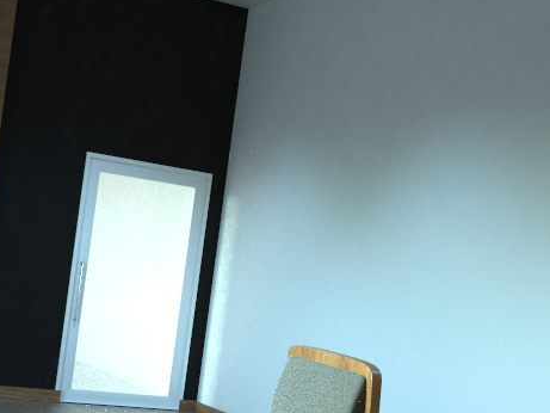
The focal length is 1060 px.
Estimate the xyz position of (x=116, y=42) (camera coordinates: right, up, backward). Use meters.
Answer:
(-1.38, 1.42, -9.20)

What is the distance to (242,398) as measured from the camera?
8.76m

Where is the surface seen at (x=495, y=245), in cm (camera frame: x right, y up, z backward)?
(129, -23, -628)

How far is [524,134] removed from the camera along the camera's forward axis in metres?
6.22

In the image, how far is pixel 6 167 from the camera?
28.6ft

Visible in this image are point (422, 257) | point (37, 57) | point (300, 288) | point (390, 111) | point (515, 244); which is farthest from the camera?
point (37, 57)

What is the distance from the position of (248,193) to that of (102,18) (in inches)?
77.4

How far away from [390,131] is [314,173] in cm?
101

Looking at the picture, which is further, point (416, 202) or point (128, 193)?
point (128, 193)

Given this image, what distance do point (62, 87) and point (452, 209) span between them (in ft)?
12.6

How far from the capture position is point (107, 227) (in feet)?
30.1

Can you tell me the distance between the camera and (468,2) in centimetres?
689

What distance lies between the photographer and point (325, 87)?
8.34 m

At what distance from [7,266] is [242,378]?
2183mm

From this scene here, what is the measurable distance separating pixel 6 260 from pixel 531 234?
457 cm

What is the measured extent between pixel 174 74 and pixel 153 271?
1760 mm

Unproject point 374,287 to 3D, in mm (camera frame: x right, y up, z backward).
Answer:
(681, -557, -7314)

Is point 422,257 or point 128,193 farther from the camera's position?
point 128,193

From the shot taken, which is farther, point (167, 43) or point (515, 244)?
point (167, 43)

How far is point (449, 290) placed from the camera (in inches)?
259

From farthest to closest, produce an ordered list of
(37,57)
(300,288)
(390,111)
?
(37,57), (300,288), (390,111)

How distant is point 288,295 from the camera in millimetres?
8353

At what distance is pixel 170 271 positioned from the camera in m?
9.44
